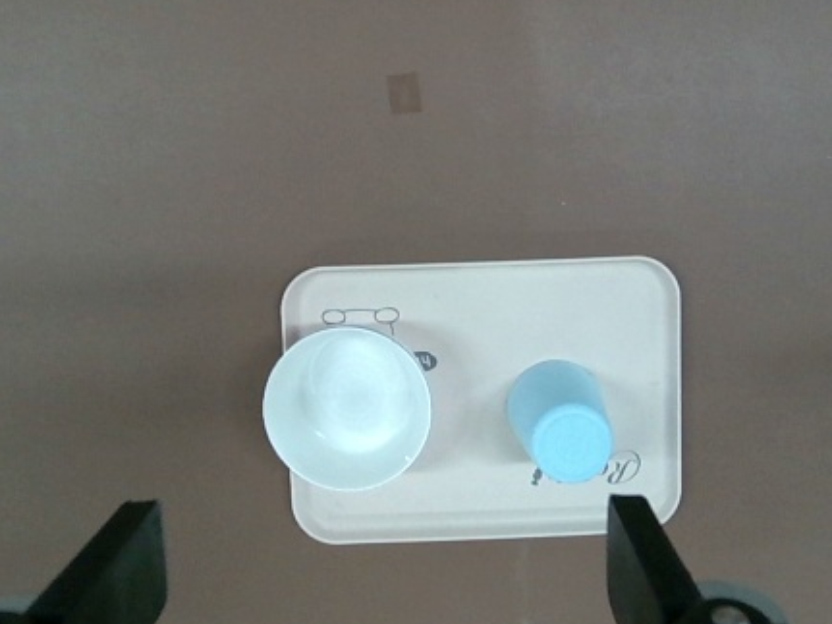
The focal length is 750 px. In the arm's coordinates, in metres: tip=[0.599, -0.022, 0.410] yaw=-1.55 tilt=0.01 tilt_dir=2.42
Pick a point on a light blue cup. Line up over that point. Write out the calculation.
Light blue cup: at (556, 412)
Spot straight below the gripper: (428, 257)
Error right in the picture ≈ 0.086 m
Error up in the picture ≈ -0.097 m
Picture right, in the arm's axes = (cos(yaw), sin(yaw)) = (cos(-1.55), sin(-1.55)) = (0.021, -1.000)
Picture up, in the arm's axes = (-sin(yaw), cos(yaw)) = (1.000, 0.021)
Move = error right × picture right + error up × picture up = 0.086 × (0.021, -1.000) + (-0.097) × (1.000, 0.021) = (-0.095, -0.088) m
Goal = tip + move = (0.599, -0.022) + (-0.095, -0.088) = (0.504, -0.110) m
Distance to move = √((-0.095)² + (-0.088)²) = 0.129 m
Lined up to begin with (within 0.02 m)? 0.129 ≥ 0.02, so no
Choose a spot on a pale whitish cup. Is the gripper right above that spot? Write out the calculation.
Pale whitish cup: at (346, 398)
Spot straight below the gripper: (428, 257)
Error right in the picture ≈ -0.065 m
Error up in the picture ≈ -0.105 m
Picture right, in the arm's axes = (cos(yaw), sin(yaw)) = (cos(-1.55), sin(-1.55)) = (0.021, -1.000)
Picture up, in the arm's axes = (-sin(yaw), cos(yaw)) = (1.000, 0.021)
Move = error right × picture right + error up × picture up = -0.065 × (0.021, -1.000) + (-0.105) × (1.000, 0.021) = (-0.106, 0.063) m
Goal = tip + move = (0.599, -0.022) + (-0.106, 0.063) = (0.493, 0.041) m
Distance to move = √((-0.106)² + 0.063²) = 0.123 m
Lined up (within 0.02 m)? 0.123 ≥ 0.02, so no
